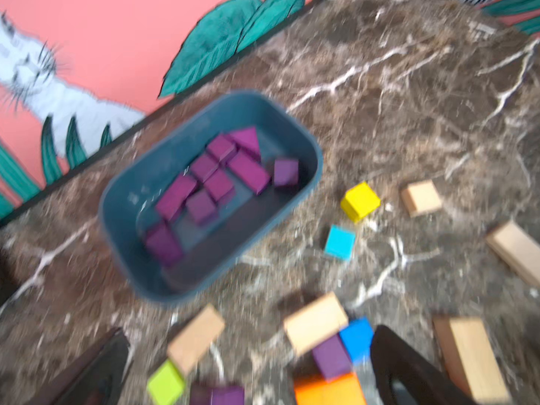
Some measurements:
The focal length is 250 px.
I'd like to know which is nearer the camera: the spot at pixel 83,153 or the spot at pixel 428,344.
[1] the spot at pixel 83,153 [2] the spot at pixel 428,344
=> [2]
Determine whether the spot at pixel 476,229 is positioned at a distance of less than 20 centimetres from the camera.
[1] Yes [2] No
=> [2]
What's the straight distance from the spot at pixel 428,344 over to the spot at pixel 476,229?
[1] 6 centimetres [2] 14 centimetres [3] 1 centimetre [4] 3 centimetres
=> [2]
